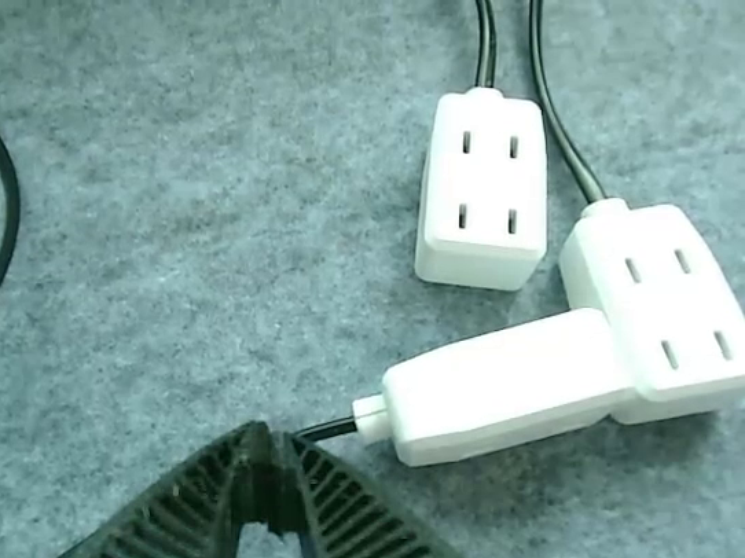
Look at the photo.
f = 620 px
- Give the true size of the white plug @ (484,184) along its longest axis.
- 5 centimeters
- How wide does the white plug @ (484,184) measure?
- 3 centimeters
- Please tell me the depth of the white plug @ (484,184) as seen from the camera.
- 15 centimeters
